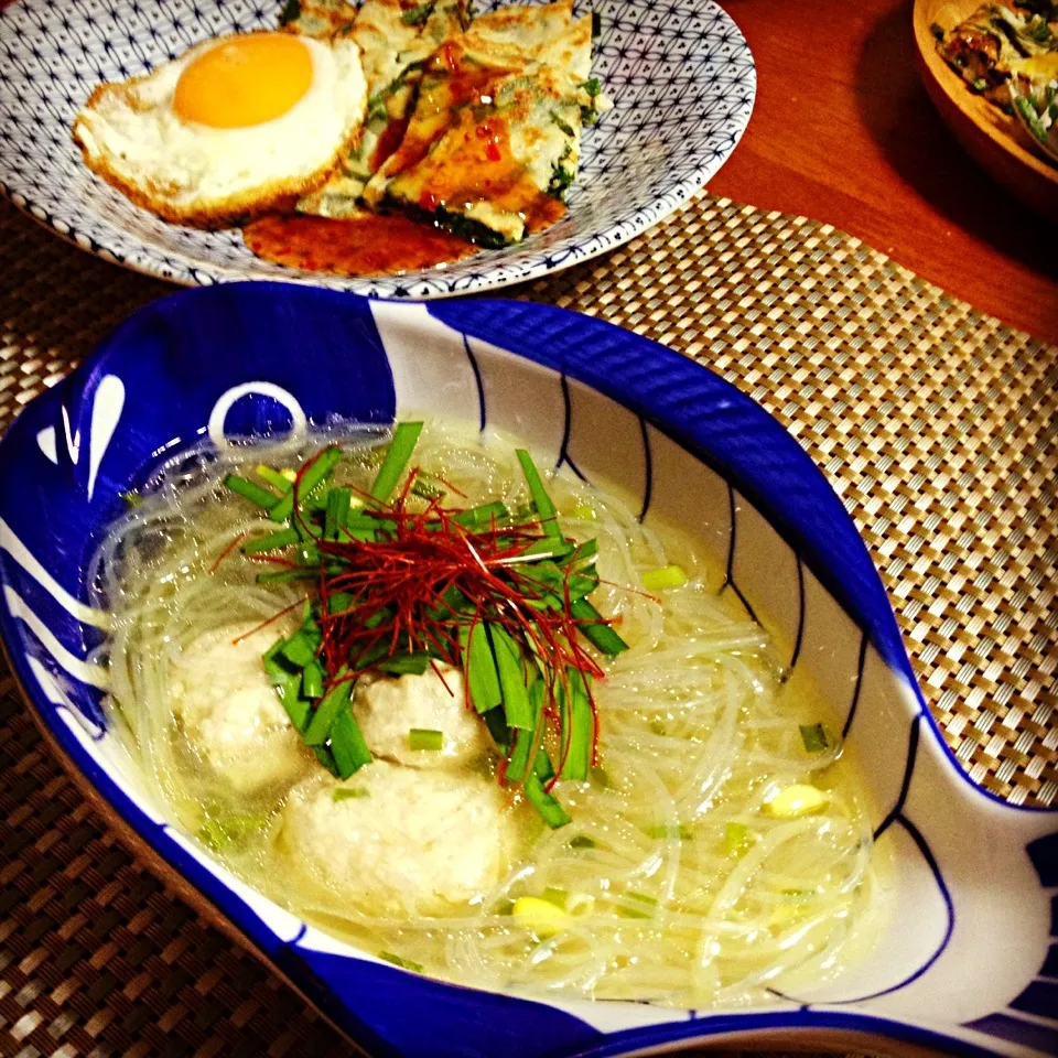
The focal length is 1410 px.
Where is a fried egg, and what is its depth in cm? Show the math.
Location: (228, 127)
Endpoints: (85, 160), (365, 92)
Size in the image = √((365 - 85)² + (160 - 92)²) = 288 px
Real size ≈ 9.7 cm
Depth = focal length × real size / size in the image = 1410 × 9.7 / 288 = 47.5 cm
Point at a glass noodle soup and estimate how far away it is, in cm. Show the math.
Location: (450, 780)
Endpoints: (108, 538), (874, 918)
Size in the image = √((874 - 108)² + (918 - 538)²) = 855 px
Real size ≈ 16.9 cm
Depth = focal length × real size / size in the image = 1410 × 16.9 / 855 = 27.9 cm
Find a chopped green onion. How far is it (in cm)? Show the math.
Location: (576, 727)
Endpoints: (573, 668), (579, 781)
Size in the image = √((579 - 573)² + (781 - 668)²) = 113 px
Real size ≈ 2.3 cm
Depth = focal length × real size / size in the image = 1410 × 2.3 / 113 = 28.7 cm
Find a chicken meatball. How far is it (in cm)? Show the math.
Location: (400, 838)
Endpoints: (279, 838), (517, 840)
Size in the image = √((517 - 279)² + (840 - 838)²) = 238 px
Real size ≈ 4.4 cm
Depth = focal length × real size / size in the image = 1410 × 4.4 / 238 = 26.1 cm
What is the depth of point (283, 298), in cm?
30.9
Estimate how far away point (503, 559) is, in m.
0.295
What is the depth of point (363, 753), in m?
0.271
